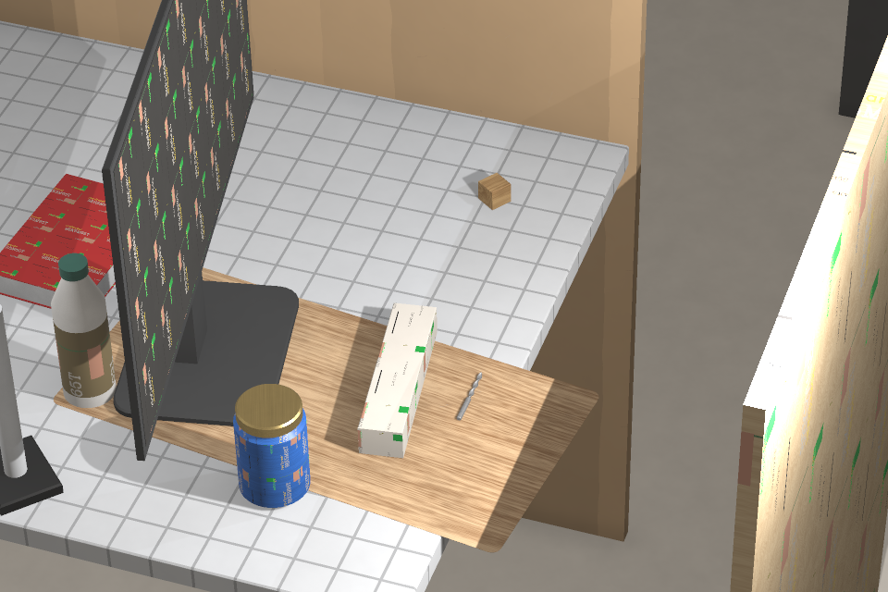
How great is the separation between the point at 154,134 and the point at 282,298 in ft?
1.51

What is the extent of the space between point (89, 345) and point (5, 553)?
89.1 cm

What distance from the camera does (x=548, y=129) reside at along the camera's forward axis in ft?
11.25

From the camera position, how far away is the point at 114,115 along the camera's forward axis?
11.366 feet

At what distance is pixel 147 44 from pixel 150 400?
1.163ft

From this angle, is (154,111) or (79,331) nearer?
(154,111)

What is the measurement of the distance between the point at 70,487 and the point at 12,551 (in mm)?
882

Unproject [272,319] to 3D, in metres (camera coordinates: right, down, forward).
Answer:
(-0.187, 0.026, 3.168)

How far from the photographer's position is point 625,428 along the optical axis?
3.70m

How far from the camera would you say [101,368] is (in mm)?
3053

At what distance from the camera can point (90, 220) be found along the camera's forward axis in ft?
10.73

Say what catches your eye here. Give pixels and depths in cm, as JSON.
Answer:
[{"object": "monitor", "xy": [176, 224], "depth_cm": 290.1}, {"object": "block", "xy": [494, 191], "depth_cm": 330.2}]

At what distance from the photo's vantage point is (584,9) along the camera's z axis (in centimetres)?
329.8

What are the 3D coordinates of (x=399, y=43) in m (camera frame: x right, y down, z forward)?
(-0.053, -0.298, 3.420)

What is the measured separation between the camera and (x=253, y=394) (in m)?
2.92

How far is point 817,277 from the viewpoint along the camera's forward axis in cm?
262.3

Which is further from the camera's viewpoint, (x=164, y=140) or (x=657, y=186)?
(x=657, y=186)

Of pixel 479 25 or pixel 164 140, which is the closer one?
pixel 164 140
